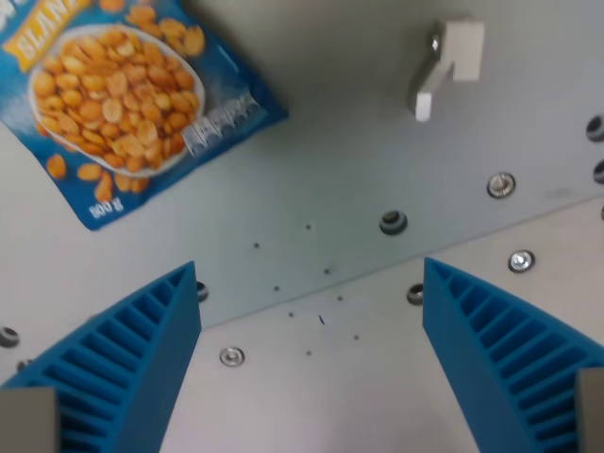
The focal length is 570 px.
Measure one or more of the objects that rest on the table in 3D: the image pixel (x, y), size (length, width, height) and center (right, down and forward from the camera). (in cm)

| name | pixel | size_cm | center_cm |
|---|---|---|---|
| white metal bracket | [457, 46] | [5.6, 2.9, 2.2] | [7.8, -8.6, 31.4] |

